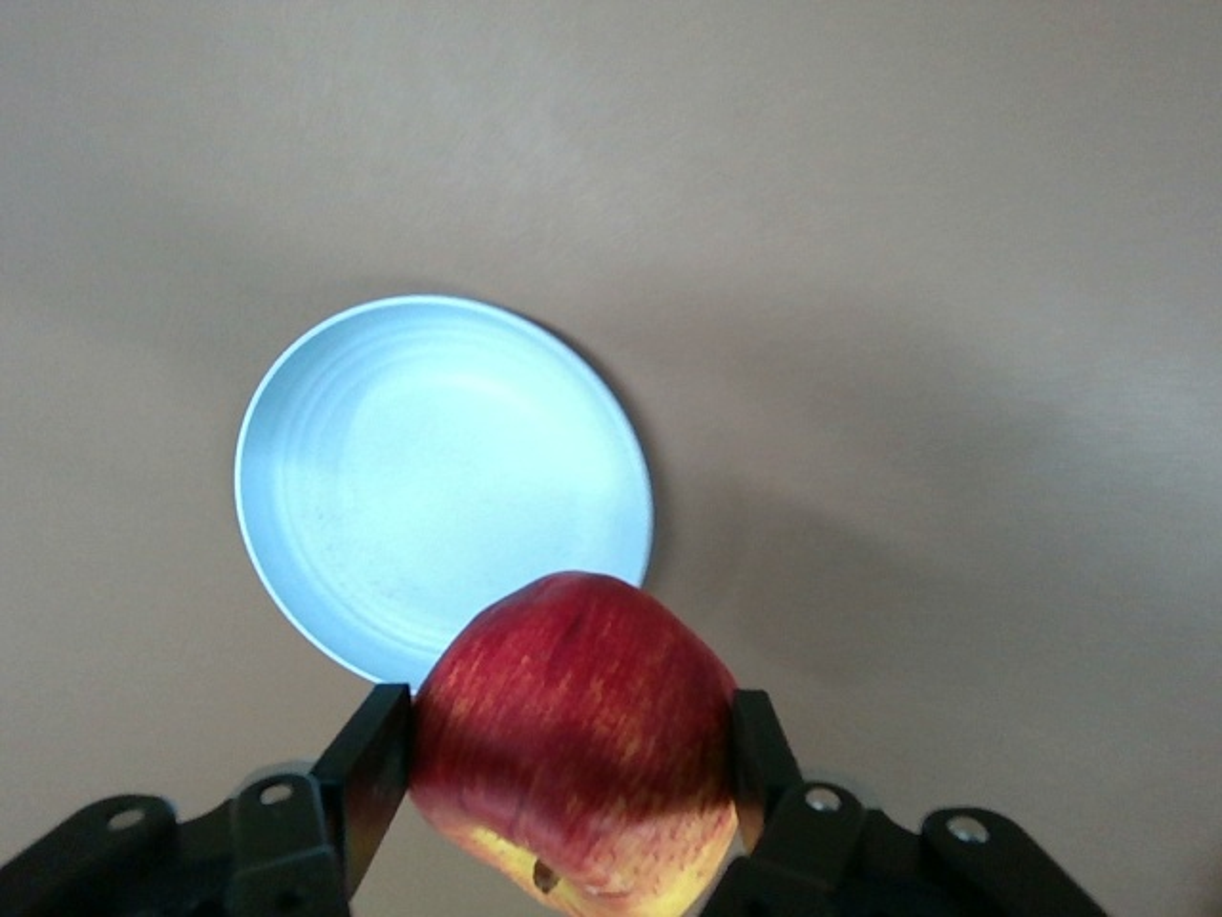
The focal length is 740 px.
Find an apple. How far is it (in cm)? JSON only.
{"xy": [569, 749], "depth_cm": 12.6}
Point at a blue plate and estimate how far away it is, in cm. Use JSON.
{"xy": [434, 457], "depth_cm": 36.1}
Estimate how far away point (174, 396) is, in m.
0.370
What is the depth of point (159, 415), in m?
0.374
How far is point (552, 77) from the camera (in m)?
0.313
